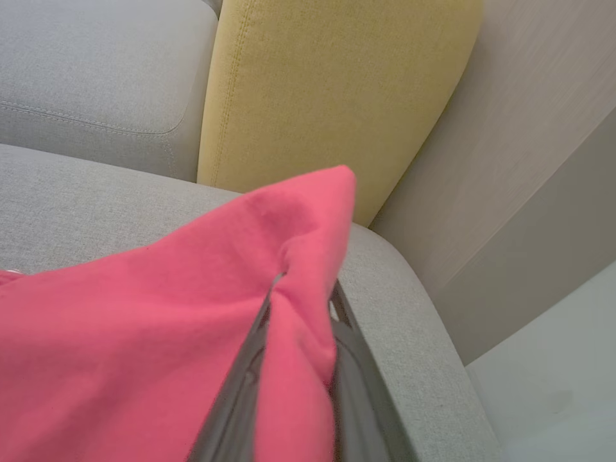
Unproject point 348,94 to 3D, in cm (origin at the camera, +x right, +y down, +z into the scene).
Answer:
(4.8, -16.6, 39.8)

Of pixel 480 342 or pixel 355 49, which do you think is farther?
pixel 480 342

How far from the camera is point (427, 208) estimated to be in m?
0.478

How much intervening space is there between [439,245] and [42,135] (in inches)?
22.09

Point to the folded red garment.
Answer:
(115,334)

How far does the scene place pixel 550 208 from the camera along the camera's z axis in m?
0.348

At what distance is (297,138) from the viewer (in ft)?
1.399

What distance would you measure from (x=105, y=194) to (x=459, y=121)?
44.6 cm

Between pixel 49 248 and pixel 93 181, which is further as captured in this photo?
pixel 93 181

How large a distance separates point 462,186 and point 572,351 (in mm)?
332

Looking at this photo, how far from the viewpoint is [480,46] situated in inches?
17.37

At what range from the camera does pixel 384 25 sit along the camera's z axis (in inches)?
14.12

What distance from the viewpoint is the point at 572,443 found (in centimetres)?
44.1

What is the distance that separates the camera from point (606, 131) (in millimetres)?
291

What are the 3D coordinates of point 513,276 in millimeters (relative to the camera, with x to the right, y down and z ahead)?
(275, 61, 420)

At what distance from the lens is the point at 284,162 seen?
44.8 cm

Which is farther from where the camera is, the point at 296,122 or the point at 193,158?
the point at 193,158

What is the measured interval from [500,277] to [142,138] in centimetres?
53.8
